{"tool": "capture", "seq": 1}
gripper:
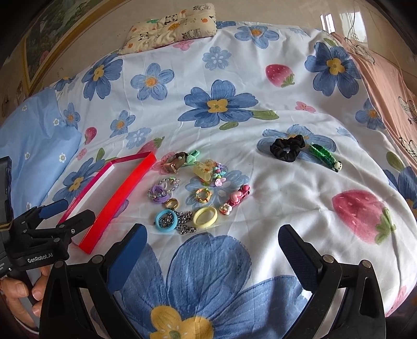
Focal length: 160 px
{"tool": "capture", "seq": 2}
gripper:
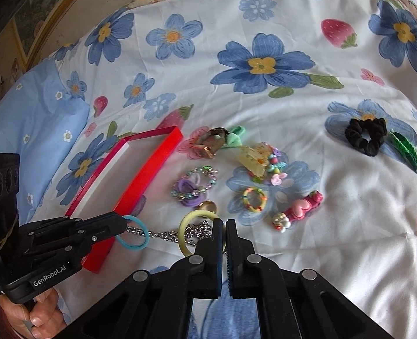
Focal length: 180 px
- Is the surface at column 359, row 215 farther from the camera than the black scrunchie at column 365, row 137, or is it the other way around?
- The black scrunchie at column 365, row 137.
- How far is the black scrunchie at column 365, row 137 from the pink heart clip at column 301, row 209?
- 0.153 m.
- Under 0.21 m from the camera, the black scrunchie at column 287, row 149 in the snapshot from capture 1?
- No.
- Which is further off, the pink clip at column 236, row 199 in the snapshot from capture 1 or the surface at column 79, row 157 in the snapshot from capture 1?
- The surface at column 79, row 157 in the snapshot from capture 1.
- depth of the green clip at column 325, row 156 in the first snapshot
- 0.246 m.
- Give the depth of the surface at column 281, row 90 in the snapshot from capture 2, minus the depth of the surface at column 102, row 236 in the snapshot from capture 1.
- 0.097 m.
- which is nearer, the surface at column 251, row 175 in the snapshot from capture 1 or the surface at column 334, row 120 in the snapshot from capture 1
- The surface at column 251, row 175 in the snapshot from capture 1.
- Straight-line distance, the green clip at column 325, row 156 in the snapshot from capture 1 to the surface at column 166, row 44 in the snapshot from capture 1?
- 0.684 m.
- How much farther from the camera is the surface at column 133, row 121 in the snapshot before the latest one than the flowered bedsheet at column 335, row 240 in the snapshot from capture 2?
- 0.466 m.
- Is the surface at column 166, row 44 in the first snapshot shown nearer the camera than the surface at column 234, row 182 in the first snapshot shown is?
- No.
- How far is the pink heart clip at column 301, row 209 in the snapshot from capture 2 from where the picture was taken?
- 0.156 m.
